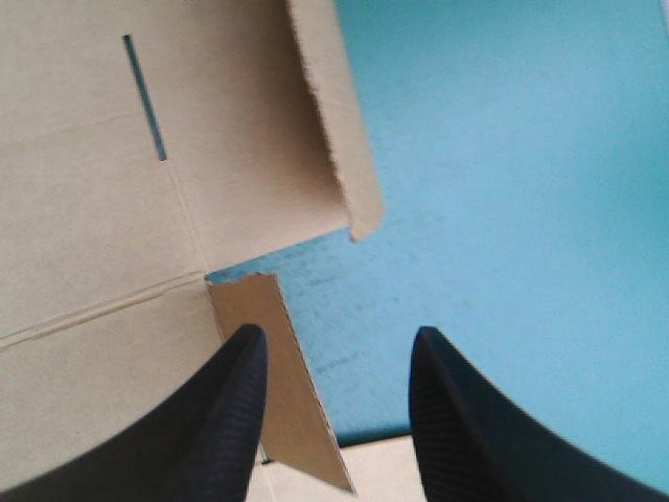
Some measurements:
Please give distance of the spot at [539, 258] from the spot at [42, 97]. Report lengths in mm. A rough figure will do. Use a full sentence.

The 3D distance between the spot at [539, 258] and the spot at [42, 97] comes to 284 mm.

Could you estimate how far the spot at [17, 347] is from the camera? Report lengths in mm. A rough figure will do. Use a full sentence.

The range from the camera to the spot at [17, 347] is 230 mm.

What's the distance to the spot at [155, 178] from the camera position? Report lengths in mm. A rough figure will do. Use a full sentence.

The photo places the spot at [155, 178] at a depth of 247 mm.

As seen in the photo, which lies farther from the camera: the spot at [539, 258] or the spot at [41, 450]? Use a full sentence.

Depth comparison of the spot at [539, 258] and the spot at [41, 450]: the farther is the spot at [539, 258].

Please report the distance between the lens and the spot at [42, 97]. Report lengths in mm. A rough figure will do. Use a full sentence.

The spot at [42, 97] lies at roughly 232 mm from the camera.

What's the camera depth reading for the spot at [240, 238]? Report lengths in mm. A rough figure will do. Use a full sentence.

The range from the camera to the spot at [240, 238] is 262 mm.

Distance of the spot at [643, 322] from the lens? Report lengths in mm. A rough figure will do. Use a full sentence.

Along the camera's viewing axis, the spot at [643, 322] is 352 mm out.

